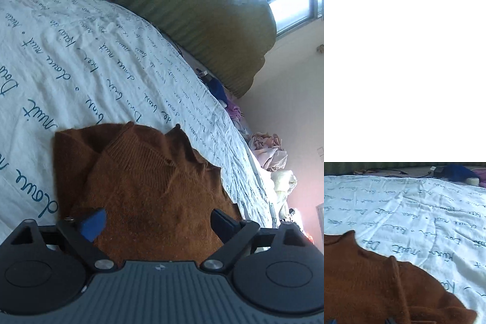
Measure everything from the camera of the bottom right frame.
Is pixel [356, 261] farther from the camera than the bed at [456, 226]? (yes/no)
No.
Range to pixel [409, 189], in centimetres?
About 55.5 centimetres.
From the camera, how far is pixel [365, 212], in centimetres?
About 45.2 centimetres.
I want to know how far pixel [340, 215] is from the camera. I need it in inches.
About 17.5 inches.
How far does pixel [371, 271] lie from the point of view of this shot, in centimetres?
About 25.5 centimetres.
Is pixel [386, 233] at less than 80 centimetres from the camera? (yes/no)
Yes.
